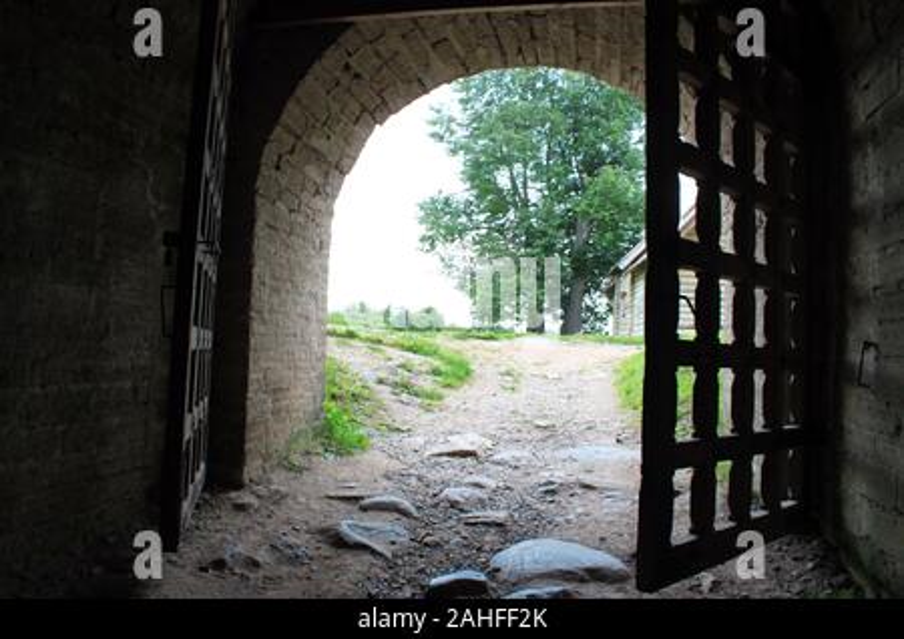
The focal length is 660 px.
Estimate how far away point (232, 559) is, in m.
3.530
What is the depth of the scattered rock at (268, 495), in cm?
473.0
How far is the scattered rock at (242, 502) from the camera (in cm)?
444.9
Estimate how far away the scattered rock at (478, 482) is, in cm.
550.2
